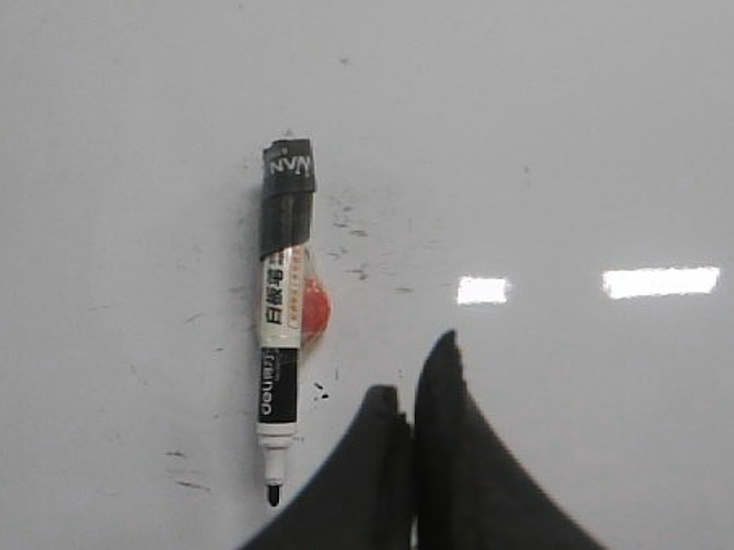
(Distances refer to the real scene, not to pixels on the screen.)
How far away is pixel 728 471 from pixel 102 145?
11.33 inches

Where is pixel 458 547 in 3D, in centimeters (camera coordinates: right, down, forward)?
(0.9, 2.7, 8.0)

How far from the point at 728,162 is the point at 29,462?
1.015 feet

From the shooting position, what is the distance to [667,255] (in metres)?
0.33

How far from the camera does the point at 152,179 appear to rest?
1.071 feet

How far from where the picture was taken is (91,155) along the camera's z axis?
12.88 inches

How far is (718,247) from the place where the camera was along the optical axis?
0.33 m

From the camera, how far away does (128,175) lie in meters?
0.33

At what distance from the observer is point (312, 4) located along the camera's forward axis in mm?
329

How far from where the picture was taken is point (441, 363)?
11.9 centimetres

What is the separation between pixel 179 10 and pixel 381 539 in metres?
0.29

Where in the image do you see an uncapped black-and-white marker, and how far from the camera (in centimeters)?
(283,312), 29.2 centimeters

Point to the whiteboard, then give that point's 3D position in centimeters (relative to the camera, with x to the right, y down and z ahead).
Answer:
(628,102), at (11.1, -7.3, 32.9)

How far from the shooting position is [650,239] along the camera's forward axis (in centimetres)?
32.6

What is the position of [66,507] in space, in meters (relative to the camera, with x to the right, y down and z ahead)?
(-0.117, 0.091, 0.322)

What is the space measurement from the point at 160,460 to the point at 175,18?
0.584 ft
